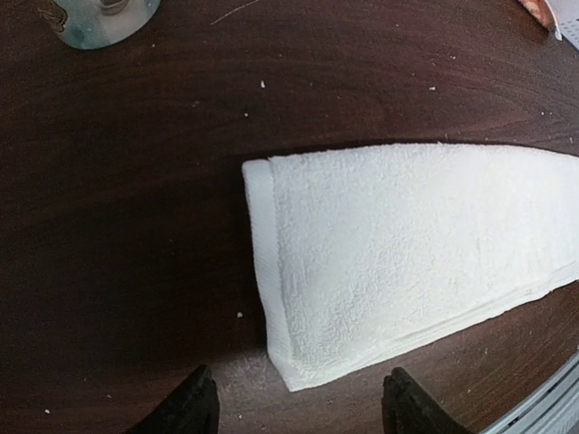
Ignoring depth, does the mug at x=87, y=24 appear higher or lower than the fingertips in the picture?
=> Higher.
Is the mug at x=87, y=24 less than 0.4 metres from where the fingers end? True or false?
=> True.
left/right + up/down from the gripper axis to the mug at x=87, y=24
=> 0.113 metres left; 0.138 metres up.
